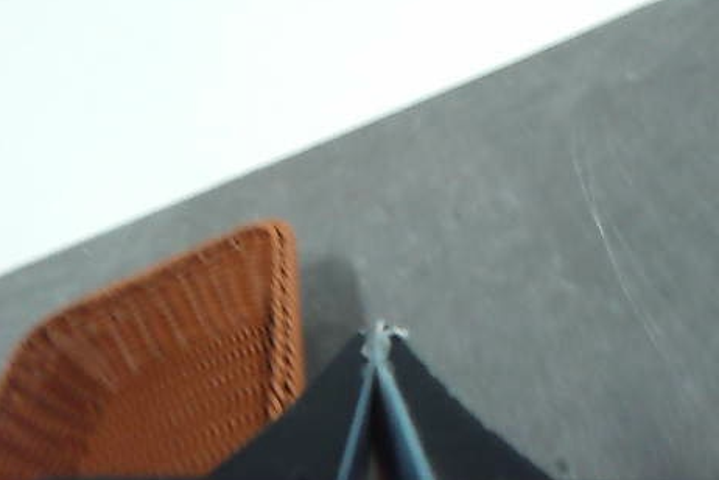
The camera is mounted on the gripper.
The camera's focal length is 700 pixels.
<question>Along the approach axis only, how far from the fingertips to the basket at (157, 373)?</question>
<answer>29cm</answer>
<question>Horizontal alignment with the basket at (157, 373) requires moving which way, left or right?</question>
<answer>left</answer>
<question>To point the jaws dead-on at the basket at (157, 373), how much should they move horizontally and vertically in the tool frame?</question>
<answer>15cm left / 20cm down</answer>
